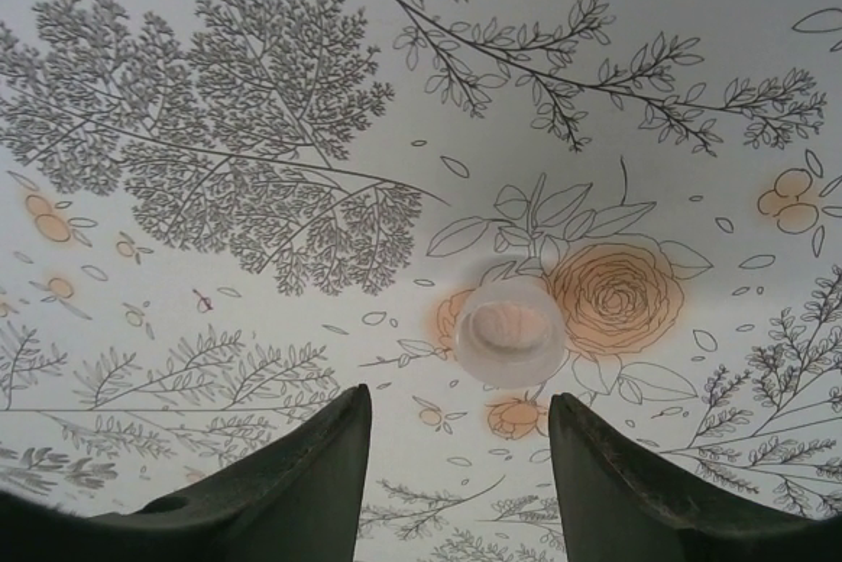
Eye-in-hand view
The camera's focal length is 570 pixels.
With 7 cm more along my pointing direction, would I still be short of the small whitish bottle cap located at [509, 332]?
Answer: no
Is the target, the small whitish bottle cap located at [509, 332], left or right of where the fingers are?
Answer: right
